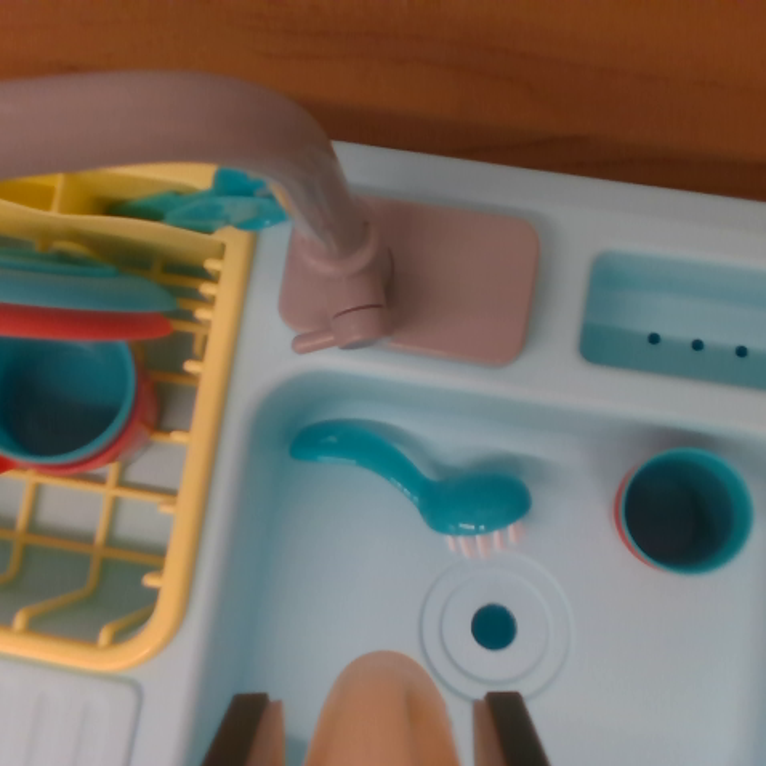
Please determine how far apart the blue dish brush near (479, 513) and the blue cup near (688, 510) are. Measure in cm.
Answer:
8.0 centimeters
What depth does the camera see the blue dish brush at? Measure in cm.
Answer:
36.0 centimeters
